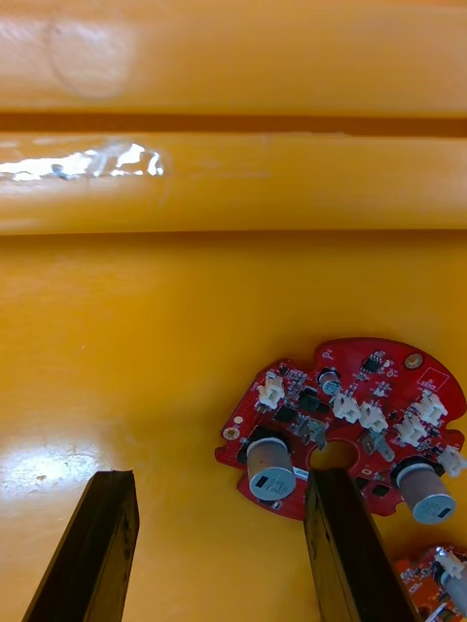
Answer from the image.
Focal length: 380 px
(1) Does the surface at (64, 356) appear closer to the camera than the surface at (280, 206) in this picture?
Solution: No.
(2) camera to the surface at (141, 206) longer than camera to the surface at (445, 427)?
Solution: No.
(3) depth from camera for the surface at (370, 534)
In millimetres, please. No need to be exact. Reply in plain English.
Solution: The image puts the surface at (370, 534) at a depth of 80 millimeters.
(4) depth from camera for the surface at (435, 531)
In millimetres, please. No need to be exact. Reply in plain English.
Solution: From the lens, the surface at (435, 531) is about 171 millimeters away.
